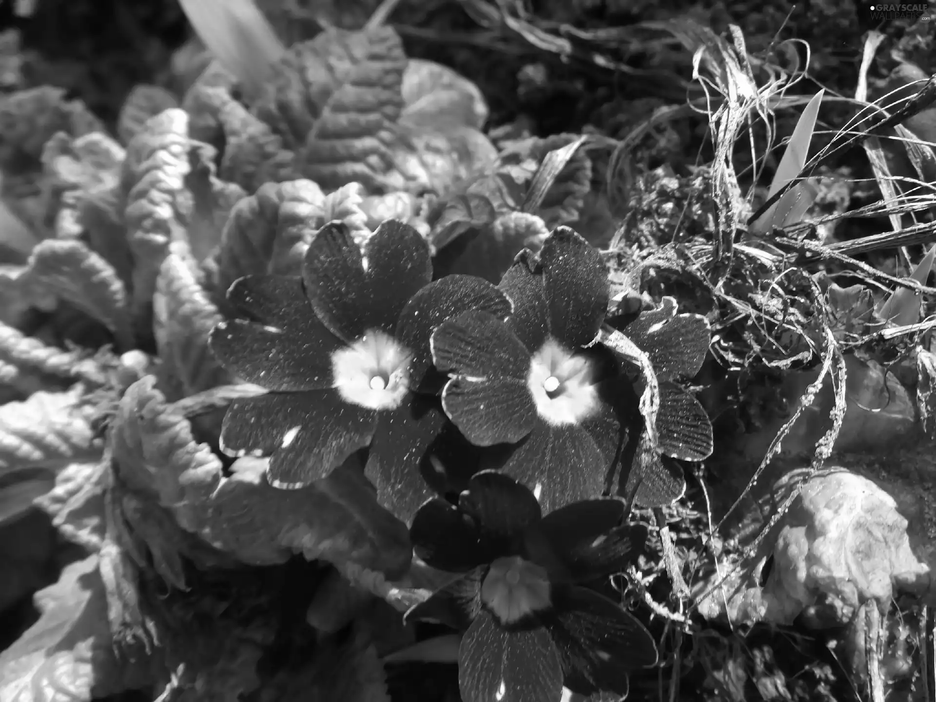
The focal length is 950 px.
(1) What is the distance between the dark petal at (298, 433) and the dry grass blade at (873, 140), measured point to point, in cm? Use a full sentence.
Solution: The dark petal at (298, 433) and the dry grass blade at (873, 140) sit about 8 cm from each other.
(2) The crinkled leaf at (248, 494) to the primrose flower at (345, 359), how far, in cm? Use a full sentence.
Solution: Going straight from the crinkled leaf at (248, 494) to the primrose flower at (345, 359) covers 2 cm.
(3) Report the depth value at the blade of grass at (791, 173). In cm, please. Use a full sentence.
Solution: Along the camera's viewing axis, the blade of grass at (791, 173) is 11 cm out.
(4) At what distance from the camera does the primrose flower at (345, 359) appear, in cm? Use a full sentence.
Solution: The image puts the primrose flower at (345, 359) at a depth of 11 cm.
